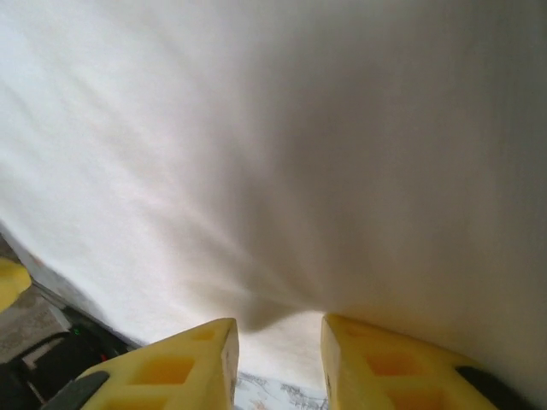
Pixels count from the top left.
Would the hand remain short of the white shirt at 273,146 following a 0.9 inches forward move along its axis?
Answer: No.
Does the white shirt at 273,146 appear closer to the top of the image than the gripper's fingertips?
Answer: Yes.
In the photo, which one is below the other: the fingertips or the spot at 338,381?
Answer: The spot at 338,381.
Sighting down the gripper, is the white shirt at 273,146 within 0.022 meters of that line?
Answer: No.
